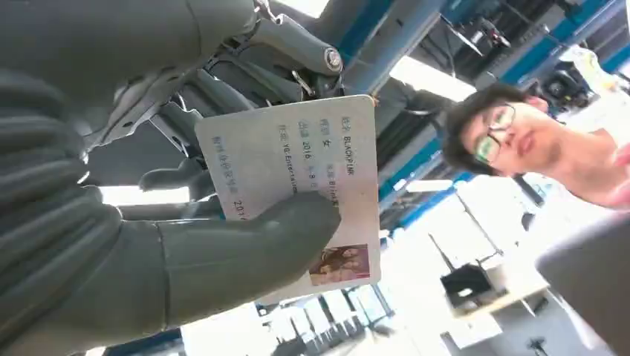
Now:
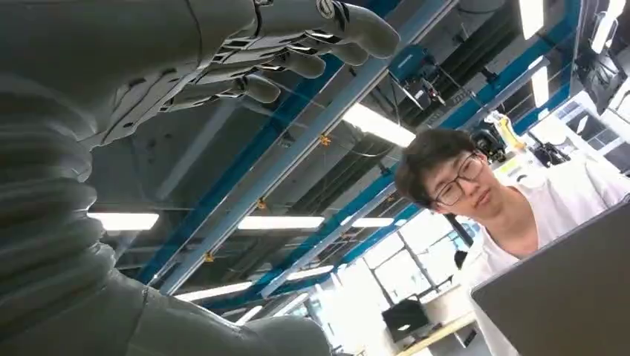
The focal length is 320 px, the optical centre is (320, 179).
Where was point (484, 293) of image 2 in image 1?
[559, 268]
